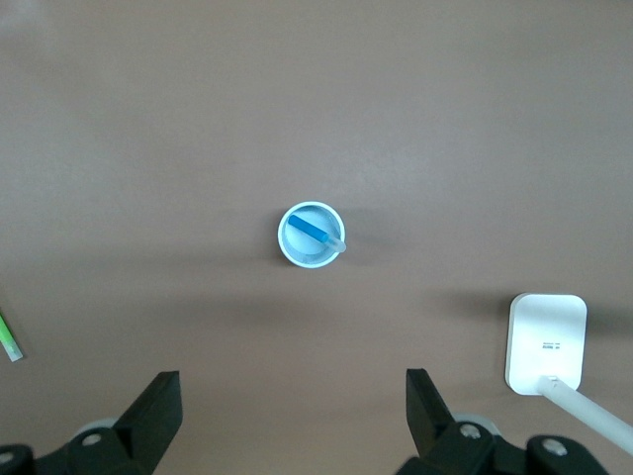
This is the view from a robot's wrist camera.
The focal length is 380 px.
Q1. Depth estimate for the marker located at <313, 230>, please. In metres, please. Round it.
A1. 0.58 m

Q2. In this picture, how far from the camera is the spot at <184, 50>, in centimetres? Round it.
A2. 58 cm

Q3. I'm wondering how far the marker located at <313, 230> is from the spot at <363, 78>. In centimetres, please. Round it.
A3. 25 cm

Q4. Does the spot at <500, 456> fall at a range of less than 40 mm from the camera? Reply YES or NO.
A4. NO

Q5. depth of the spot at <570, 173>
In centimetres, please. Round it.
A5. 60 cm

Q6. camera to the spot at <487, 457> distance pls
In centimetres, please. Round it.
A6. 9 cm

